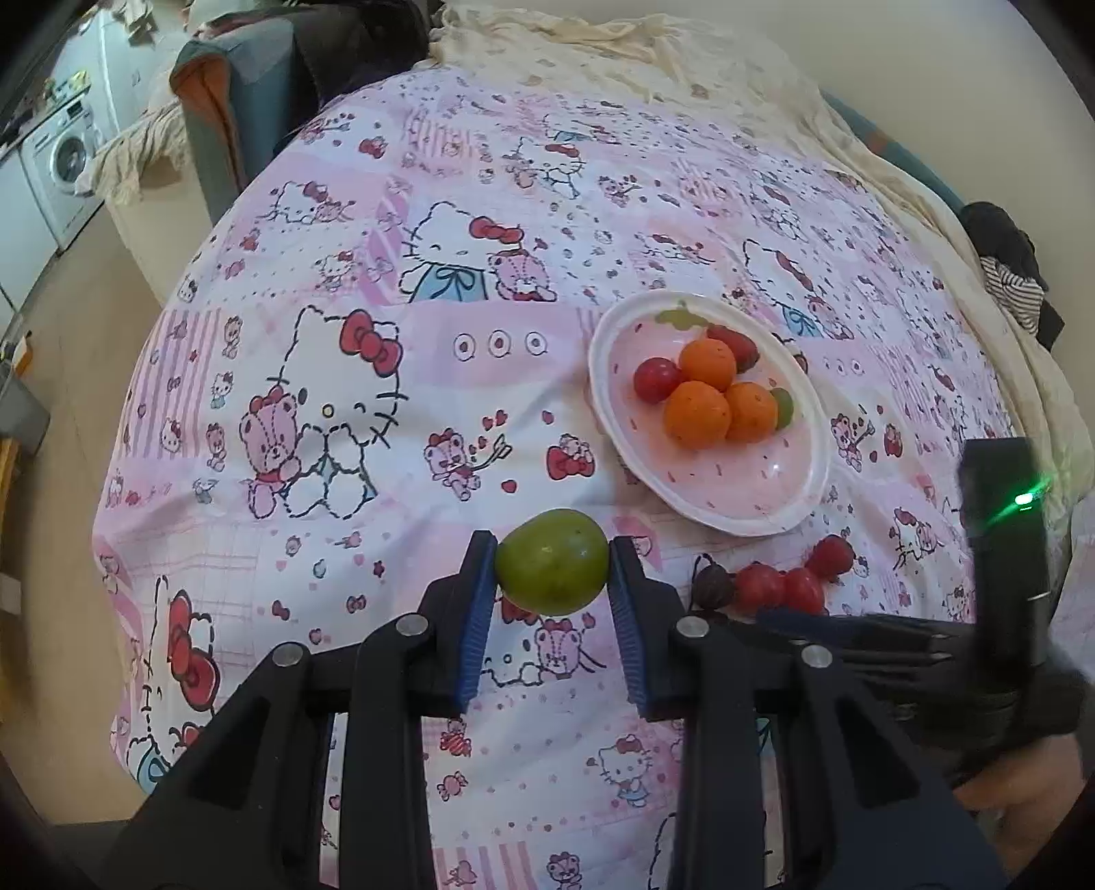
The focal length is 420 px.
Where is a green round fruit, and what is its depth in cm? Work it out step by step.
Pixel: (551, 561)
Endpoints: (501, 591), (606, 538)
Span in pixels = sqrt((606 - 501)**2 + (591 - 538)**2) = 118 px
True span ~ 3.3 cm
Depth = focal length * true span / span in pixels = 420 * 3.3 / 118 = 11.7 cm
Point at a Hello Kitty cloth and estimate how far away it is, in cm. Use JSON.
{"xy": [342, 411], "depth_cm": 21.5}
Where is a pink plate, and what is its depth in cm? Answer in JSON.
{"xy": [766, 493], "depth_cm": 26.3}
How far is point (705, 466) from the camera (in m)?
0.267
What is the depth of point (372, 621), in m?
0.163
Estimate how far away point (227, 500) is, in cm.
17.2
